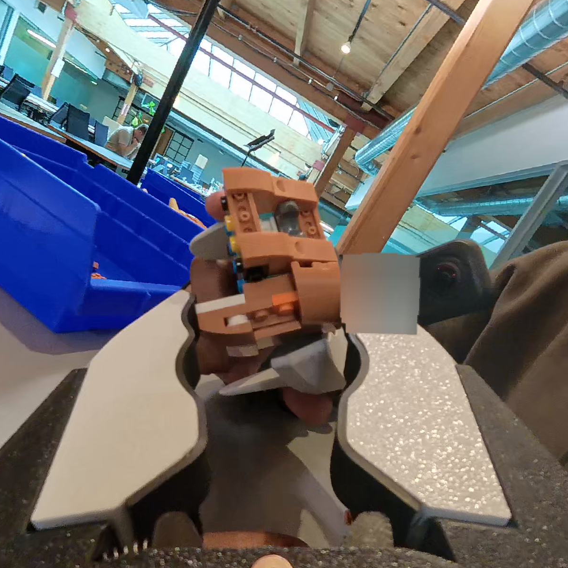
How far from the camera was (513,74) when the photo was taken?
3.957 m

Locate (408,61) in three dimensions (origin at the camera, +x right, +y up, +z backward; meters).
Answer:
(1.314, 2.327, -4.369)

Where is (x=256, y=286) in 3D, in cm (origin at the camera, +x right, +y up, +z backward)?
(-0.9, -0.2, -12.0)

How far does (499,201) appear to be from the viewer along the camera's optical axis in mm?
4129

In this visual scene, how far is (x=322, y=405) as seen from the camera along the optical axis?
252mm

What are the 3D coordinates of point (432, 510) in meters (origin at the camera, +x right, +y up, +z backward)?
(0.024, -0.037, -0.059)

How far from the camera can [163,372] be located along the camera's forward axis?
0.288 feet

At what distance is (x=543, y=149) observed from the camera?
3.334m

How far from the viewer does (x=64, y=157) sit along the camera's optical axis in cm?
50.5

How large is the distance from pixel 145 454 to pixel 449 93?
6.672 ft

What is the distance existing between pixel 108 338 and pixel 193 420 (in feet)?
0.891

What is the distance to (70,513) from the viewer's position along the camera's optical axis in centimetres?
5.7

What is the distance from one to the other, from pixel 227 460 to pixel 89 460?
0.648 ft

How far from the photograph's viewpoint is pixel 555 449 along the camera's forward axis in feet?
0.887

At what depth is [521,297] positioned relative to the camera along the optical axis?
363mm
